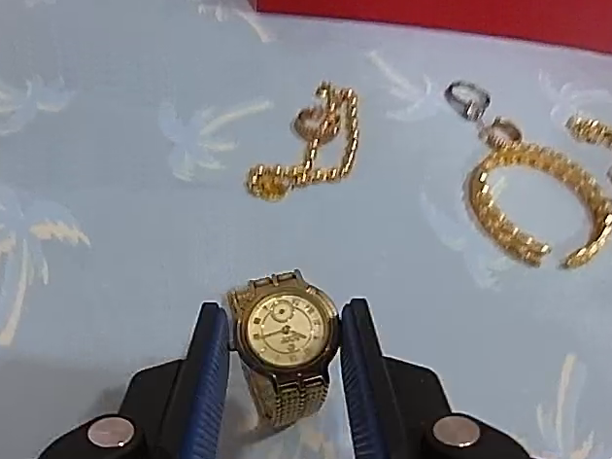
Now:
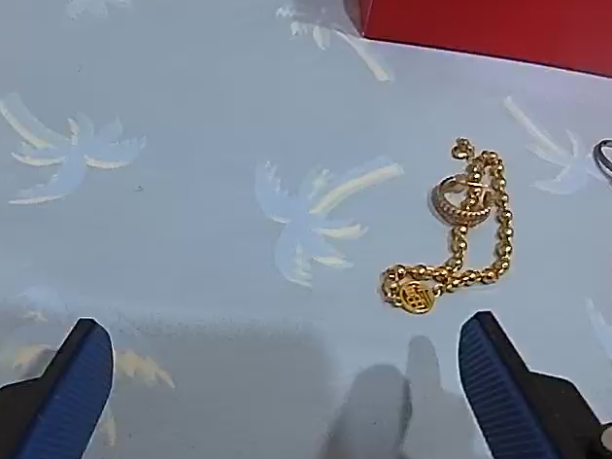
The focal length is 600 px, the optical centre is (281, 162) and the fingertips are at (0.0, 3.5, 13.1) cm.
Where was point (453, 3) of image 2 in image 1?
out of view
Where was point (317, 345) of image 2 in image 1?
[196, 217]
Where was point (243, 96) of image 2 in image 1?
[155, 58]
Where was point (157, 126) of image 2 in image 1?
[90, 81]
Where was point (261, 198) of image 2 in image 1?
[162, 126]
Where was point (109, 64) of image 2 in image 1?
[56, 40]
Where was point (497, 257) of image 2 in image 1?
[343, 163]
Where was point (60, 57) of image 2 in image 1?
[20, 37]
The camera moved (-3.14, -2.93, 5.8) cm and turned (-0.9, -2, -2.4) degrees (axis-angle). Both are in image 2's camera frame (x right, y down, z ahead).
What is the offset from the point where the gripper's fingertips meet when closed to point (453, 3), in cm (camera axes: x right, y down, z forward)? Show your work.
Match in image 1: out of view, so can't triangulate
Depth: about 21.3 cm
Right of the camera: about 6.4 cm
Down from the camera: about -6.0 cm
Offset = (right, down, depth) - fingertips = (6.4, -6.0, 21.3) - (0.0, 3.5, 13.1) = (6.4, -9.5, 8.2) cm
Would closing now pinch that exact spot? no
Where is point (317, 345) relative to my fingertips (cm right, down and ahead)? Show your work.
Match in image 1: (196, 217)
Lens distortion: small
With the camera's turn undone = (196, 217) rotated by (0.9, 2, 2.4) degrees = (215, 204)
Parallax in y = 204 - 345 = -141 px
Pixels from centre = 204 - 162 = 42 px
Depth = (focal length * move down - pixels from centre * move ahead) / parallax = (600 * (-2.93) - 42 * 5.8) / (-141) = (-1758 - 243.6) / (-141) = -2001.6 / (-141) = 14.2 cm
Right of the camera: about 0.9 cm
Down from the camera: about 4.5 cm
Offset = (right, down, depth) - fingertips = (0.9, 4.5, 14.2) - (0.0, 3.5, 13.1) = (0.9, 1.0, 1.1) cm
Would closing now pinch that exact spot? maybe
